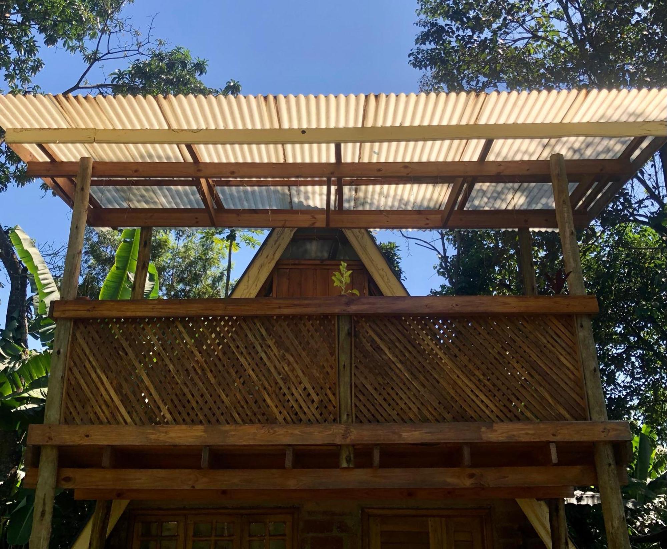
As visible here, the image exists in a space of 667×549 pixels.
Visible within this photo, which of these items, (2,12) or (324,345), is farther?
(2,12)

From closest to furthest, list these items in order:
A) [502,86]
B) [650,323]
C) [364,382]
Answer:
[364,382], [650,323], [502,86]

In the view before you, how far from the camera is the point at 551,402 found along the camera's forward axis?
17.1ft

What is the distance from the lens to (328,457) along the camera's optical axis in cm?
575

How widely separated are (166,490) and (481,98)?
4592 millimetres

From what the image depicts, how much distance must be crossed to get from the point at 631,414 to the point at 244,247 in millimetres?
12344

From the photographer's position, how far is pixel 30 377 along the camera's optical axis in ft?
30.8

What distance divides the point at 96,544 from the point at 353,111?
4.81m

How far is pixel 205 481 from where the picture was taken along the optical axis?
527 cm

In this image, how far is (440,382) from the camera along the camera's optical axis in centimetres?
532

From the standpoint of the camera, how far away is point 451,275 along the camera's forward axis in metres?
17.4

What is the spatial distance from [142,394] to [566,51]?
13.1 metres

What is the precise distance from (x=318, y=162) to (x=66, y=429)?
3259 mm

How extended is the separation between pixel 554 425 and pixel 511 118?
2.62 meters

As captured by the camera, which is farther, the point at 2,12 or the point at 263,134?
the point at 2,12

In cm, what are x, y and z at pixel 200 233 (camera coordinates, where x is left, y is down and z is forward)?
(419, -130, 2083)

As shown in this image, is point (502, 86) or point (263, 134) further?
point (502, 86)

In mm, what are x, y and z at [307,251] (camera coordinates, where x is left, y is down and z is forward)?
(364, -326, 9312)

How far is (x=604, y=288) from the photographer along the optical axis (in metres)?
12.0

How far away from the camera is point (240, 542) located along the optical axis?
283 inches

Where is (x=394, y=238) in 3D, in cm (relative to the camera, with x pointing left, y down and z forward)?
(-176, -105, 1914)

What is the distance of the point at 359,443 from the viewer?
5.09m

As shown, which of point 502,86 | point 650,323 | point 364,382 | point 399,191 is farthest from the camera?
point 502,86
